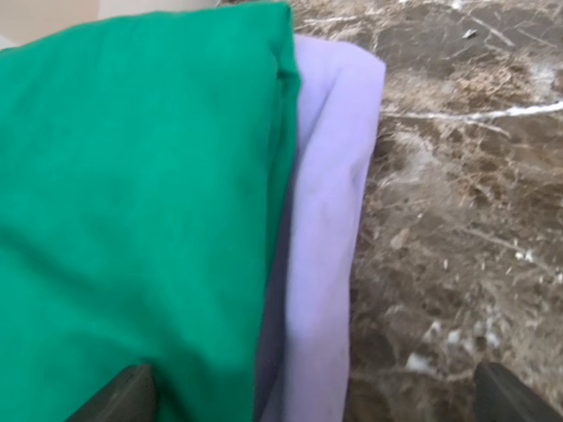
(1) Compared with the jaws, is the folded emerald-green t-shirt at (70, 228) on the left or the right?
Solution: left
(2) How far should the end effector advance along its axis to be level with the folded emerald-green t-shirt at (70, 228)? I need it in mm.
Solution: 38
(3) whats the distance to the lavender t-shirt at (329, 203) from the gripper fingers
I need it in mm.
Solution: 64
